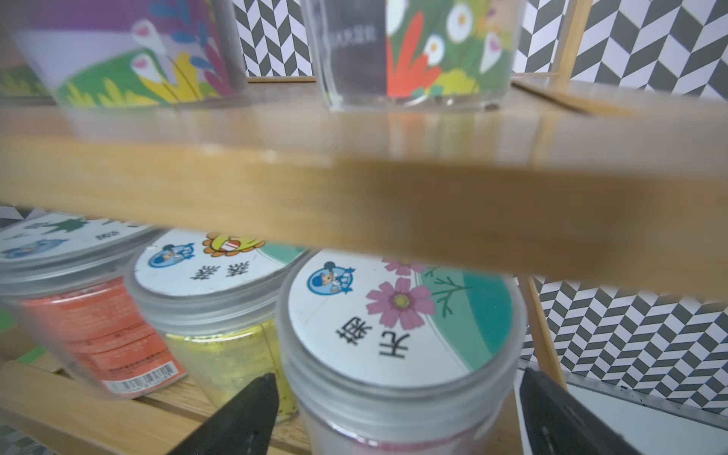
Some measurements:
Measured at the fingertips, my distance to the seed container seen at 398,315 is 3.1 cm.
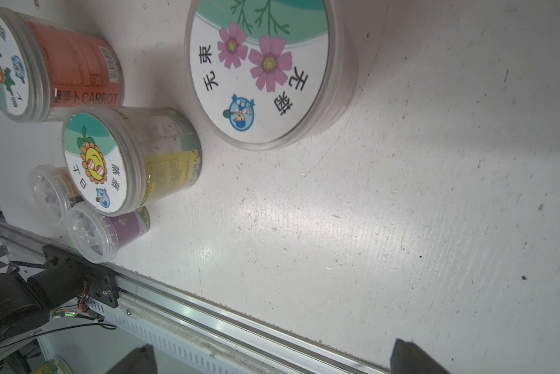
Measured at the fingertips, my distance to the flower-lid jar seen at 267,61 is 12.0 cm.
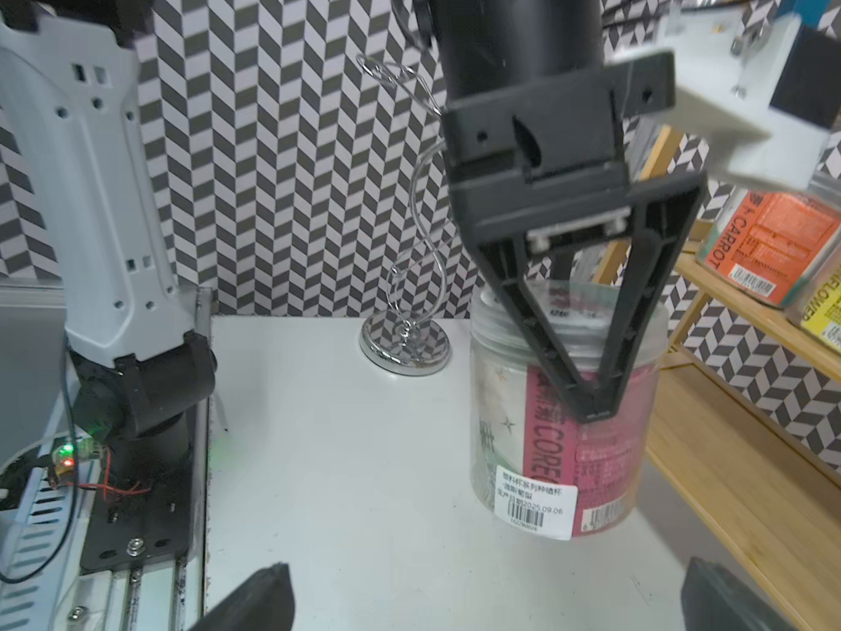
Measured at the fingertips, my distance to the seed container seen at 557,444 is 7.5 cm.
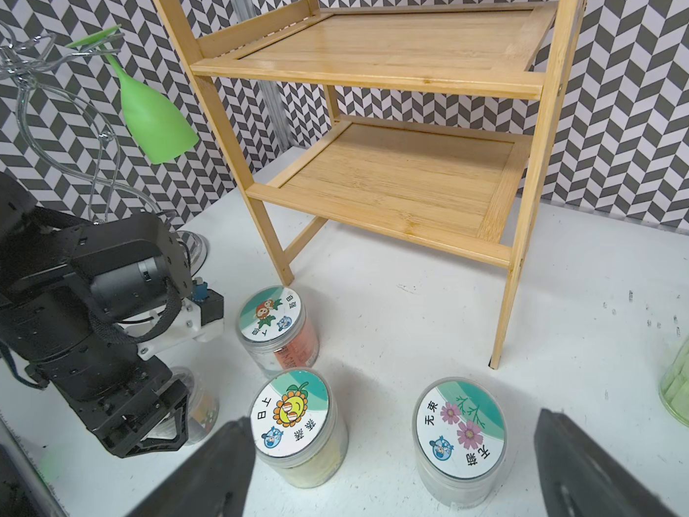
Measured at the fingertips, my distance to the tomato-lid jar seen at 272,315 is 31.7 cm.
